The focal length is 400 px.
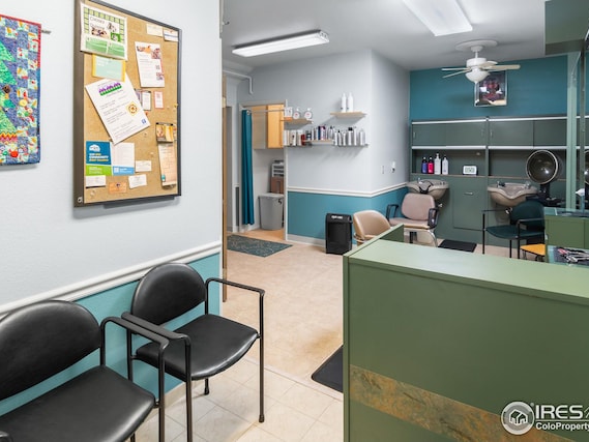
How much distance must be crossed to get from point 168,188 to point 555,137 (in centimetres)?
532

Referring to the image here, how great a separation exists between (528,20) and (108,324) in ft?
15.4

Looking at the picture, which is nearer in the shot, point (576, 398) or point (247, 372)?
point (576, 398)

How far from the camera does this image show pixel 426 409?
4.14ft

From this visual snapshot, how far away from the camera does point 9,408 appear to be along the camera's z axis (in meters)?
1.54

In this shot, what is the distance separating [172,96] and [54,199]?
0.78 m

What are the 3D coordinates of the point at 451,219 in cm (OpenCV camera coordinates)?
(245, -2, 620)

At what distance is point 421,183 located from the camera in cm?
620

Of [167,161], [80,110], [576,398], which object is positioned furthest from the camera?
[167,161]

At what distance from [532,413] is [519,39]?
4.99m

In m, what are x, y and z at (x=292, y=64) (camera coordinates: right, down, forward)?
(-0.03, -2.30, 5.88)

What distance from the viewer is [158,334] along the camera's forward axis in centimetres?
160

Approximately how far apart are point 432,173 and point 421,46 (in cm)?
208

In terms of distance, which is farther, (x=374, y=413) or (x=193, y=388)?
(x=193, y=388)

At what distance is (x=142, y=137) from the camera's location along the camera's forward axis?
1.93 m

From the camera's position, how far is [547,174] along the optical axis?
5403 mm

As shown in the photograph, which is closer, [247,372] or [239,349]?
[239,349]

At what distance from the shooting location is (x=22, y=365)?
1437 millimetres

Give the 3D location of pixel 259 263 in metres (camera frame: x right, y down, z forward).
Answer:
(-0.45, 0.55, 5.15)

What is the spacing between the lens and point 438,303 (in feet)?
3.94

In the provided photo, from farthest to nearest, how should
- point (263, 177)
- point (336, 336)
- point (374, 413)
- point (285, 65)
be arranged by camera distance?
point (263, 177) → point (285, 65) → point (336, 336) → point (374, 413)

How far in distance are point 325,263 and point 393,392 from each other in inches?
150

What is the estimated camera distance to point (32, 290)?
1599 mm
